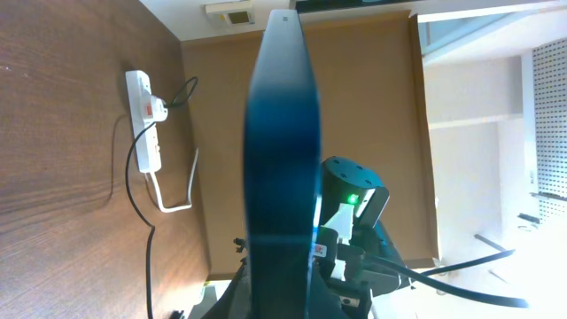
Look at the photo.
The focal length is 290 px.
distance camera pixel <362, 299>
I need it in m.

0.233

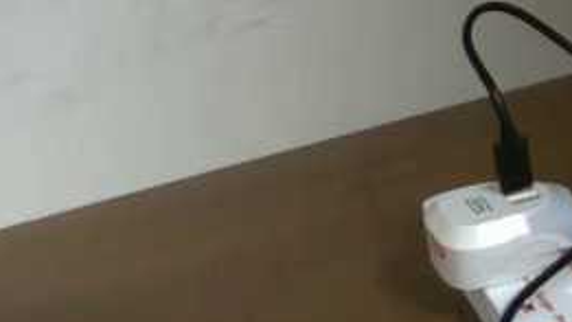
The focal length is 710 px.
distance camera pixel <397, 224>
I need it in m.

0.482

